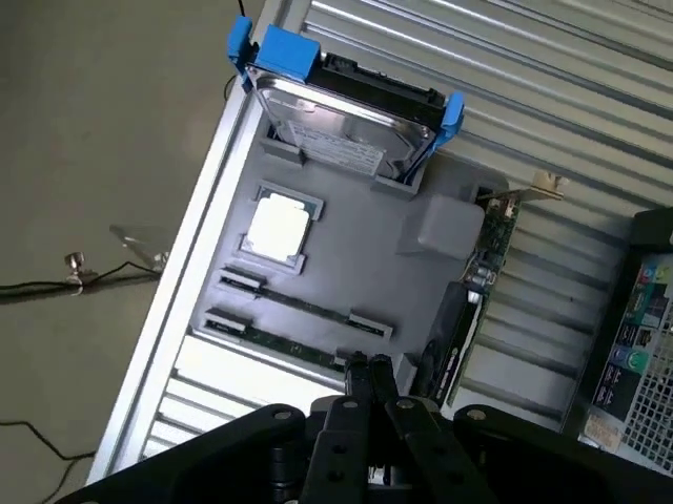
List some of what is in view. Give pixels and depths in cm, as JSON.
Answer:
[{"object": "green expansion card", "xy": [489, 247], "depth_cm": 29.1}, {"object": "hard drive", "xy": [343, 131], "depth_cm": 23.5}, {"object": "ram", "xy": [276, 340], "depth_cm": 33.5}, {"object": "grey parts tray", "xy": [363, 252], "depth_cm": 34.4}, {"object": "square silver processor", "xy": [279, 227], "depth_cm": 33.2}, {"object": "blue caddy", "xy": [285, 51], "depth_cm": 19.3}]

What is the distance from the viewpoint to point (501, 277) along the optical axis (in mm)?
354

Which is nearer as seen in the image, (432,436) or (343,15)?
(432,436)

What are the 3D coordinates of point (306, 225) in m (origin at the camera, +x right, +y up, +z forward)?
(-0.023, 0.025, 0.333)

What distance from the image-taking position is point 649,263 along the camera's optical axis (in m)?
0.327

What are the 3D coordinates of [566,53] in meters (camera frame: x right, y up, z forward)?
(0.199, 0.177, 0.354)

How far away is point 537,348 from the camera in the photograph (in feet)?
1.157

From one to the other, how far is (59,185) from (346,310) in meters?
1.256

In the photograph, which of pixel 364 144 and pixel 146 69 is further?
pixel 146 69

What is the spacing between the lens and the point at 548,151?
35.3cm

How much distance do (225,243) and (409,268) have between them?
0.155 meters

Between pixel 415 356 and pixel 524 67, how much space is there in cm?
26.4

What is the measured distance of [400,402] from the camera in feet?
0.374

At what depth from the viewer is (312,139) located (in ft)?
0.899

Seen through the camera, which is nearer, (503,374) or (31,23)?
(503,374)

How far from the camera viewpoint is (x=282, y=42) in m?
0.193

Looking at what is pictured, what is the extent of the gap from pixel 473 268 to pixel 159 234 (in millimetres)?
1127

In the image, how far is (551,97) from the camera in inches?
13.91
